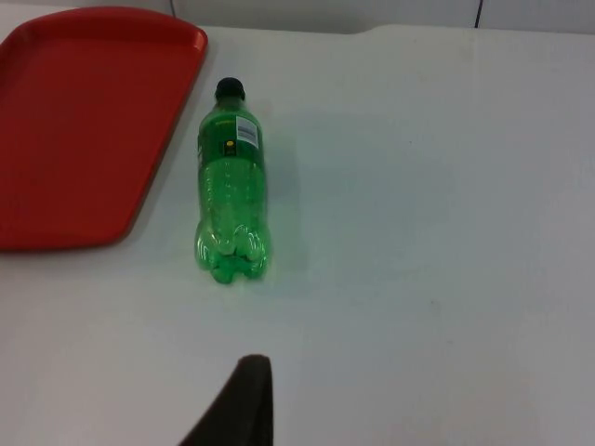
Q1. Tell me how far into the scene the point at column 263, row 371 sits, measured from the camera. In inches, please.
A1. approx. 4.2 in

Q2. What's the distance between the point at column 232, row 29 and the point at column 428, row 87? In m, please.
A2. approx. 0.270 m

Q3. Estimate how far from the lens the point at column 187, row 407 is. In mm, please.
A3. approx. 406 mm

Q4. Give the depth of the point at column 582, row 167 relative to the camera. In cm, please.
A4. approx. 54.6 cm

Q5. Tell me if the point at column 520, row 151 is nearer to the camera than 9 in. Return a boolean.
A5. false

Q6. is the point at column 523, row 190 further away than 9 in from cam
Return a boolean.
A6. true

